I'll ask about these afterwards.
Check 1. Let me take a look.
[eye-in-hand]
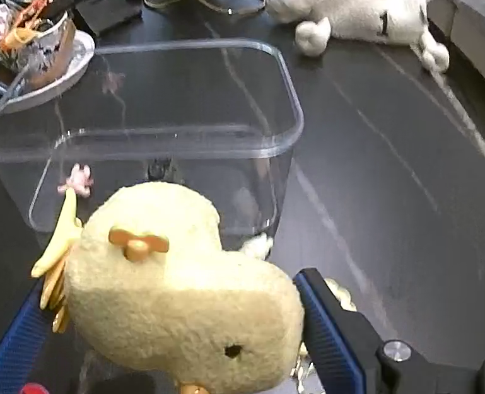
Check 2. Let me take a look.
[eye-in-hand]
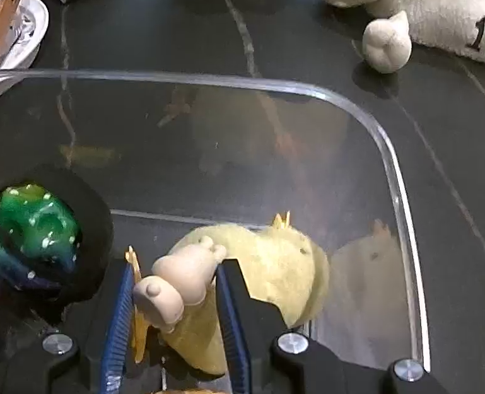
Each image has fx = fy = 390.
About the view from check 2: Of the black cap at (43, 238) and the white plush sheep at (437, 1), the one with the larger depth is the white plush sheep.
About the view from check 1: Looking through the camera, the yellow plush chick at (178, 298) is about 9.1 centimeters away.
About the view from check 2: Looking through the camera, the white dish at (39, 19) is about 30.0 centimeters away.
